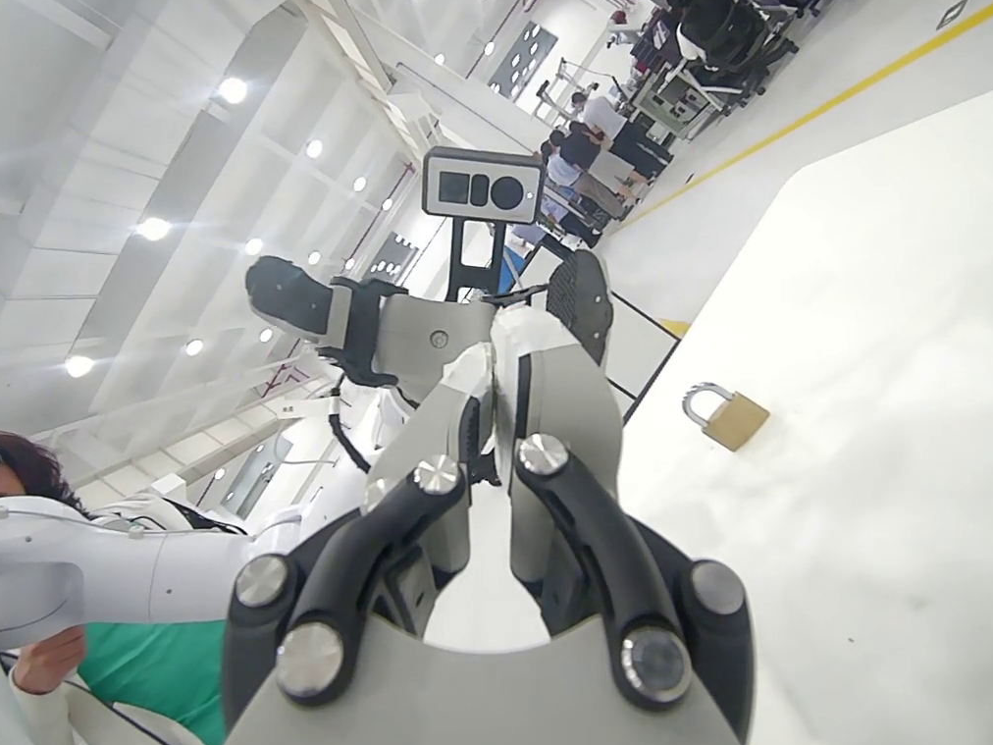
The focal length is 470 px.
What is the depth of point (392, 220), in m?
6.175
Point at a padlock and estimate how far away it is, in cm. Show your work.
Position in the image: (737, 417)
Edges: (708, 435), (735, 392)
Size in pixels = √((735 - 708)² + (435 - 392)²) = 51 px
Actual size ≈ 4.0 cm
Distance from the camera = focal length × actual size / size in pixels = 470 × 4.0 / 51 = 36.9 cm
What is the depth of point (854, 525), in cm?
24.6
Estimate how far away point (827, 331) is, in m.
0.361
